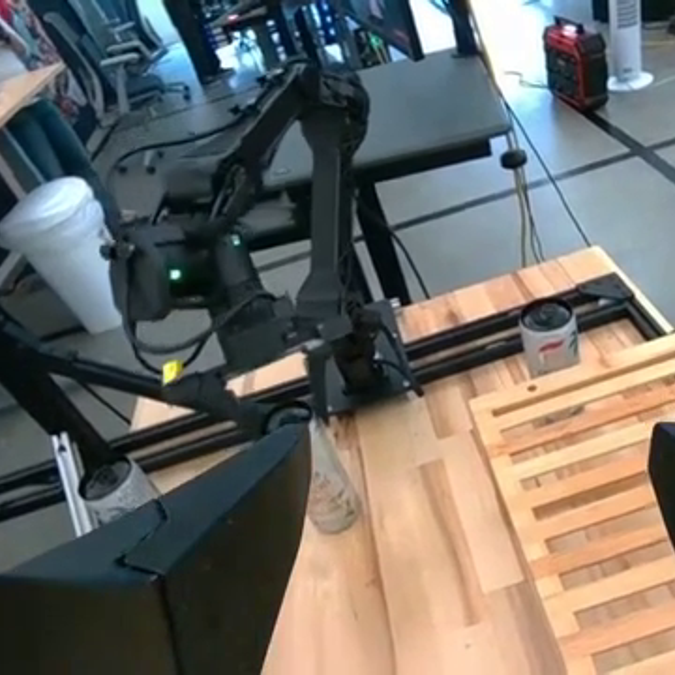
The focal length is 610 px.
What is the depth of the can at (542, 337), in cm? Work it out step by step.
Real size ≈ 5.6 cm
Edges: (521, 341), (577, 332)
Size in the image = √((577 − 521)² + (341 − 332)²) = 57 px
Depth = focal length × real size / size in the image = 610 × 5.6 / 57 = 59.9 cm
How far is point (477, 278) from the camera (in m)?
2.450
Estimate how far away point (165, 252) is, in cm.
48.7
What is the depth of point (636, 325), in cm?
78.9
